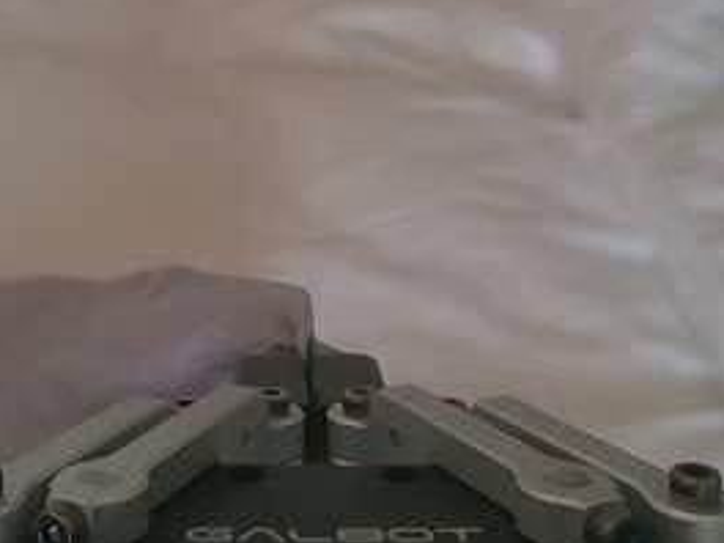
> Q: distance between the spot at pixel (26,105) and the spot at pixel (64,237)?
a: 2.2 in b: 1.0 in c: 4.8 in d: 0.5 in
c
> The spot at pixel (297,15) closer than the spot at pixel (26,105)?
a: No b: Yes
a
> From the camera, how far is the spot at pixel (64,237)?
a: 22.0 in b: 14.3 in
a
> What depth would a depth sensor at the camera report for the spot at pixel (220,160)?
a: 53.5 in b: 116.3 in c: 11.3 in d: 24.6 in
d
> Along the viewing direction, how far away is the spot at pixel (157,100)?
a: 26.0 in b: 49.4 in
a
